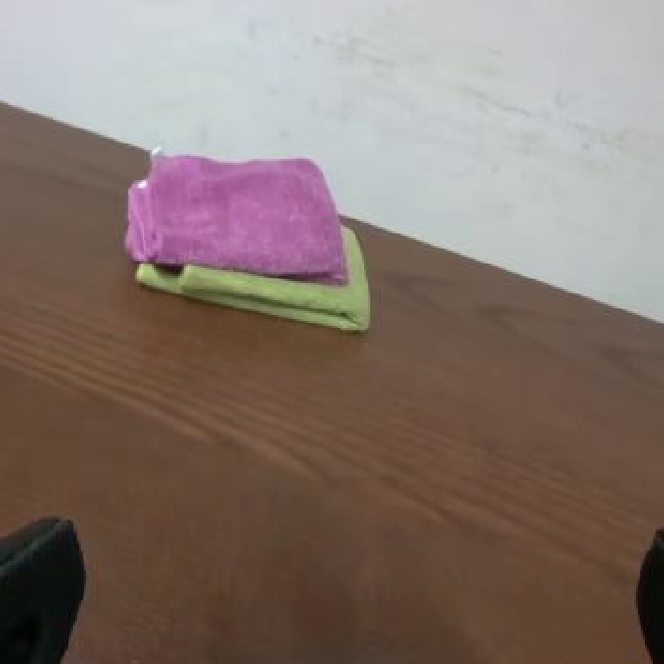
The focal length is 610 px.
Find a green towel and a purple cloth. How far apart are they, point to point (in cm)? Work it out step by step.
Green towel: at (317, 302), depth ≈ 44.0 cm
Purple cloth: at (226, 216), depth ≈ 44.0 cm
Gap across the image ≈ 9.1 cm
Depth gap = 44.0 − 44.0 = 0.0 cm
Straight-line distance = √(gap across the image² + depth gap²) = √(9.1² + 0.0²) = 9.1 cm
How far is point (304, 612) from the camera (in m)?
0.26
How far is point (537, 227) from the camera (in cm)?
62.5
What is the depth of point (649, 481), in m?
0.40
